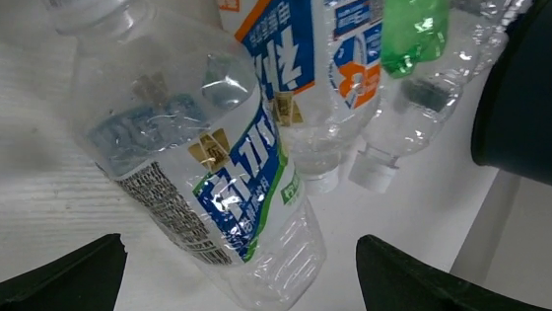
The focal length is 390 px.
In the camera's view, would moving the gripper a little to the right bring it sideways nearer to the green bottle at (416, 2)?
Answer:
yes
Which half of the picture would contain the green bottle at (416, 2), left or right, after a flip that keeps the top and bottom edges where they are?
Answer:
left
